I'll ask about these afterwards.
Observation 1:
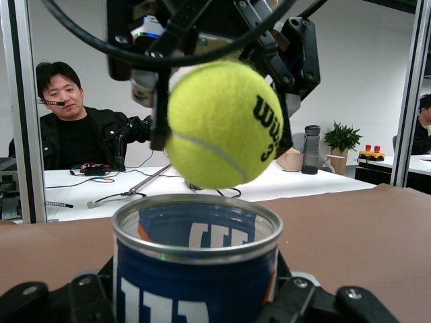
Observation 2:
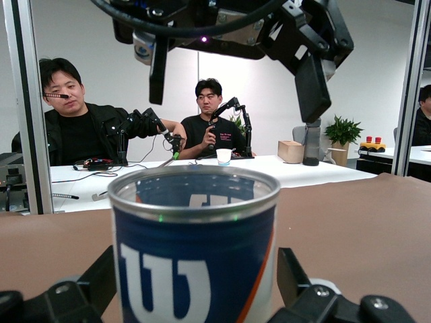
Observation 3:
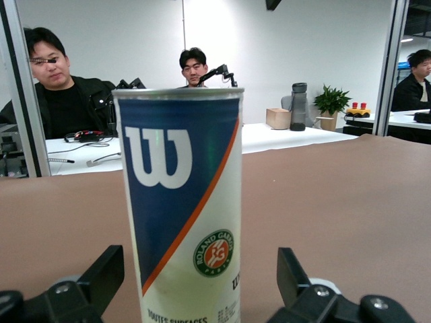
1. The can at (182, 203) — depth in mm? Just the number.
135
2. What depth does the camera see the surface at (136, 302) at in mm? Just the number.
257
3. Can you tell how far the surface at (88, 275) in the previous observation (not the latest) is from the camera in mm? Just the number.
116
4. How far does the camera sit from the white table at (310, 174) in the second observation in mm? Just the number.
1090
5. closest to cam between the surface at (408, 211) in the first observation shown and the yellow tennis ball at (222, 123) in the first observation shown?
yellow tennis ball at (222, 123) in the first observation shown
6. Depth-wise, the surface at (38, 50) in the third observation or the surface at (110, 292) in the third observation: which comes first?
surface at (110, 292) in the third observation
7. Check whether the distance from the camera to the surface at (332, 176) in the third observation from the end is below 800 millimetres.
nope
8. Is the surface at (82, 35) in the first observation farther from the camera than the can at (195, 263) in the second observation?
yep
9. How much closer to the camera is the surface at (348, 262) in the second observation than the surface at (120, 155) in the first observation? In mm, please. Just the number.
923
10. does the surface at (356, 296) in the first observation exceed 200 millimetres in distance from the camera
nope
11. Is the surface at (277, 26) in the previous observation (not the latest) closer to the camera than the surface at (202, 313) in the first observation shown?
nope
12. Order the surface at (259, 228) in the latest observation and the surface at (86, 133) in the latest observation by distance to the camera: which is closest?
surface at (259, 228) in the latest observation
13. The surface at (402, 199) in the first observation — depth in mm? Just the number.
858
